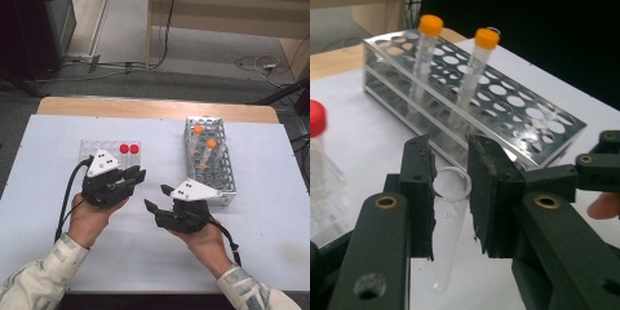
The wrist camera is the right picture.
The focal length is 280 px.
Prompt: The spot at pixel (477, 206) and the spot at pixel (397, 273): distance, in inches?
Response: ~2.1in

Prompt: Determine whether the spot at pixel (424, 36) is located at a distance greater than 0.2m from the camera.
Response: Yep

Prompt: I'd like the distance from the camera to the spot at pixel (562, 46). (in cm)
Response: The depth is 108.2cm.

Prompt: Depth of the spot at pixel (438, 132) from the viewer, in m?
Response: It's 0.306m away.

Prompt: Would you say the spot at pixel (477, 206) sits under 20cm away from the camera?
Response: Yep

